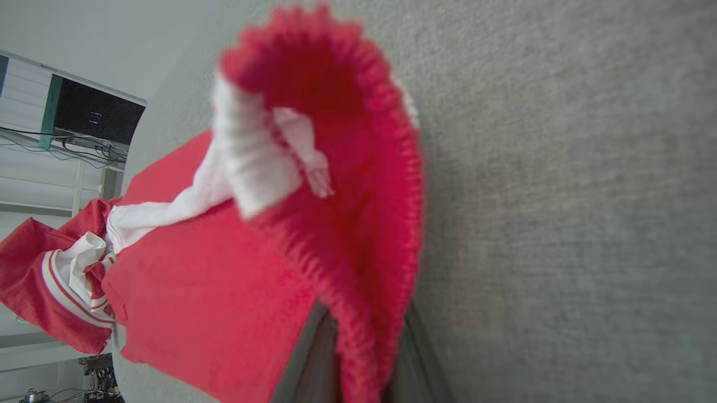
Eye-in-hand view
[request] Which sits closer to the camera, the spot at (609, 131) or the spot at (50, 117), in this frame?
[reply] Should be the spot at (609, 131).
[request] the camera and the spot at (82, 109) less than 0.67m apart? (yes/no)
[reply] no
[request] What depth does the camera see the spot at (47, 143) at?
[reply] Maybe 1.36m.
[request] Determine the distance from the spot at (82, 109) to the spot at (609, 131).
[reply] They're about 2.03m apart.
